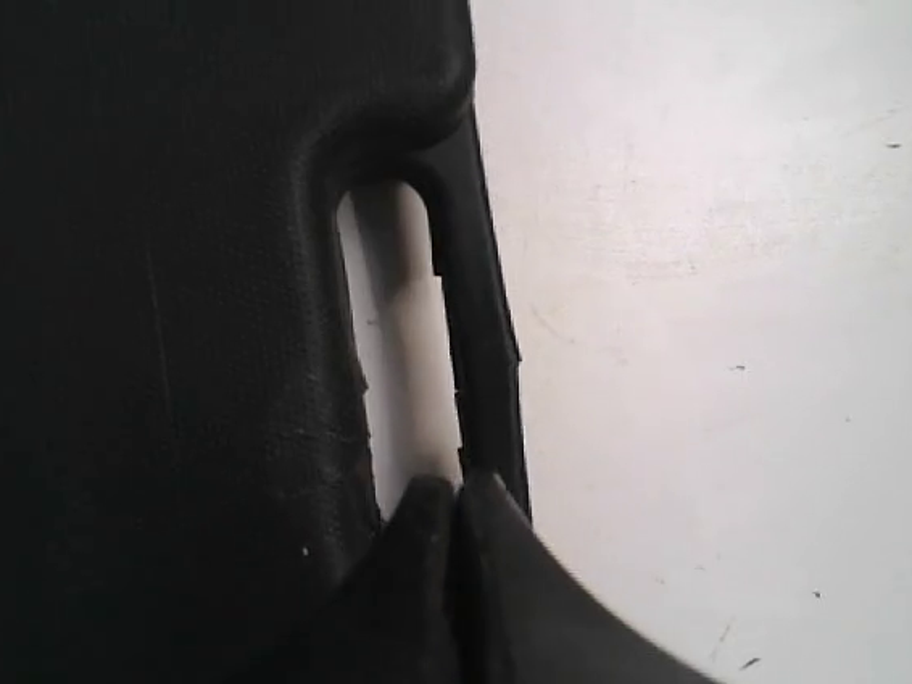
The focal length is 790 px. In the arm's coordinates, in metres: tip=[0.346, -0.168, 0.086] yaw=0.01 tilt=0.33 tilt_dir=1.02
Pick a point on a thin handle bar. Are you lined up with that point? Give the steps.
Thin handle bar: pixel (479, 308)
Where the gripper would land: (390, 433)
Offset right in the picture ≈ 0.014 m
Offset up in the picture ≈ 0.036 m
Picture right, in the arm's axes = (cos(yaw), sin(yaw)) = (cos(0.01), sin(0.01)) = (1.000, 0.010)
Picture up, in the arm's axes = (-sin(yaw), cos(yaw)) = (-0.010, 1.000)
Move = offset right · picture right + offset up · picture up = 0.014 · (1.000, 0.010) + 0.036 · (-0.010, 1.000) = (0.014, 0.036) m
Target = tip + move = (0.346, -0.168) + (0.014, 0.036) = (0.360, -0.132) m
Distance to move = √(0.014² + 0.036²) = 0.039 m
Lined up (within 0.02 m)? 0.039 ≥ 0.02, so no
